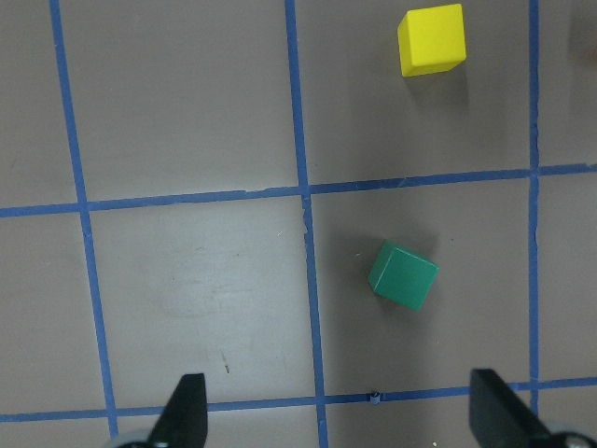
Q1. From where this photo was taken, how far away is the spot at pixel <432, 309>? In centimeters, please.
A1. 48.1

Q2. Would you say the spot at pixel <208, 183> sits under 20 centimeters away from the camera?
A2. Nope

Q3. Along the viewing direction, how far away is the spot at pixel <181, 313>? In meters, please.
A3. 0.486

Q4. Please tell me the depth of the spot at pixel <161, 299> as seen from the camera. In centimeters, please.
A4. 48.4

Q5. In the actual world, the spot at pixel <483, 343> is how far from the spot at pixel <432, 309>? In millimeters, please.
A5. 71

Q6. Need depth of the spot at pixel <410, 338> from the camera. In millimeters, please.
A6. 487

